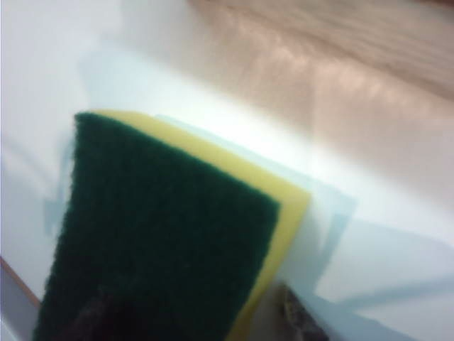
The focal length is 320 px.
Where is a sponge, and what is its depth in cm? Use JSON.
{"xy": [179, 230], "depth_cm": 9.0}
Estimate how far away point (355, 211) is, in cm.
9.1
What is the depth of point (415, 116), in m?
0.081
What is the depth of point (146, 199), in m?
0.093
